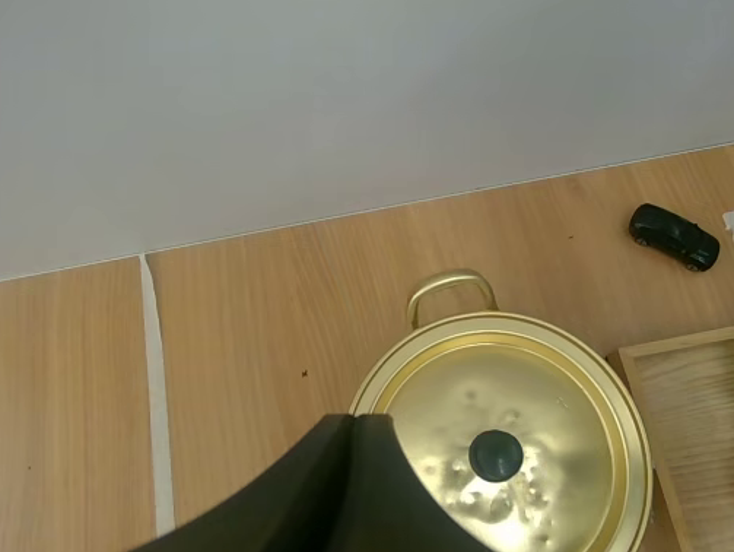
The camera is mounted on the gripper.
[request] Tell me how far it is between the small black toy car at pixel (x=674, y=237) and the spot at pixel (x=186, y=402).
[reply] 37.2 cm
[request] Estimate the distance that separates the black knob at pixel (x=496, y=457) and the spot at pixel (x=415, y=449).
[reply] 5.0 cm
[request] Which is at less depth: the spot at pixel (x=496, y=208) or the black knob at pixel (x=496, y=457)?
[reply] The black knob at pixel (x=496, y=457)
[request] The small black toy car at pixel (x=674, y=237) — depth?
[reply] 39.5 cm
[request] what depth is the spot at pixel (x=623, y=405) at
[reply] 31.0 cm
